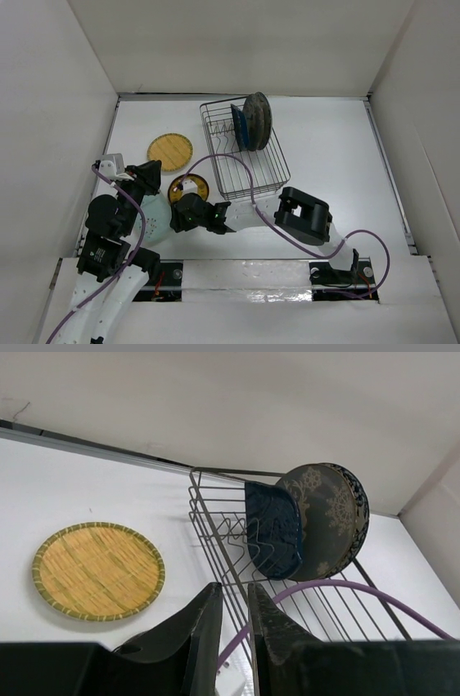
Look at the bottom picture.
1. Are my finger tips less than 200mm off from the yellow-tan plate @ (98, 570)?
no
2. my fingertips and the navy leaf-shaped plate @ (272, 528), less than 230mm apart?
no
